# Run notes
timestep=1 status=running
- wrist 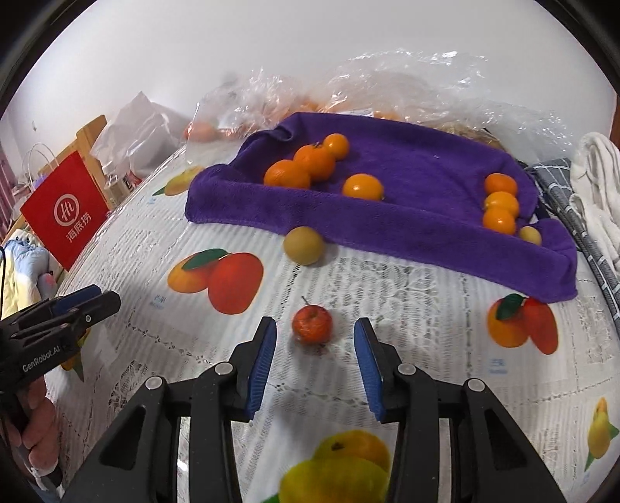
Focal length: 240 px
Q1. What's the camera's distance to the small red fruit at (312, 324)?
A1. 12.5 cm

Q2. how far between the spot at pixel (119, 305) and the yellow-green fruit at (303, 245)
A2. 16.0 cm

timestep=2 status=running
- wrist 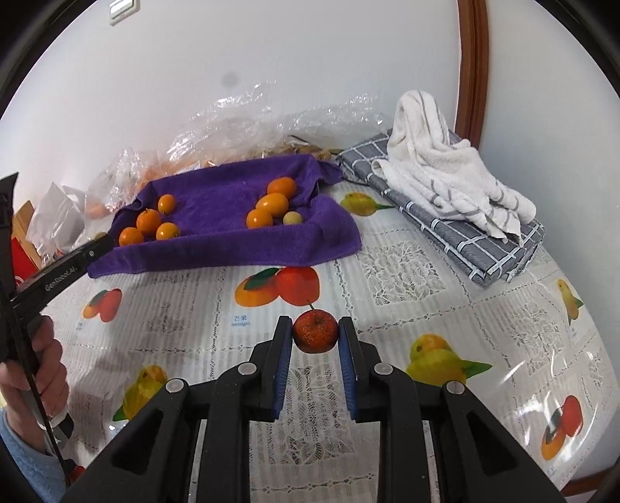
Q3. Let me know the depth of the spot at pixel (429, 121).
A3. 25.9 cm

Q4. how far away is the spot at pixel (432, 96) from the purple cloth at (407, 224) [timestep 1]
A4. 29.0 cm

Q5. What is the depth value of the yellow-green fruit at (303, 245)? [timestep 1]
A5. 15.7 cm

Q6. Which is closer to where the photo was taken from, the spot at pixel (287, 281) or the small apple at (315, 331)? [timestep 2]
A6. The small apple at (315, 331)

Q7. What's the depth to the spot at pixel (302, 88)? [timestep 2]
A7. 40.1 cm

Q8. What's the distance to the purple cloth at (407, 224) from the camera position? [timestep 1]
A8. 15.2 cm

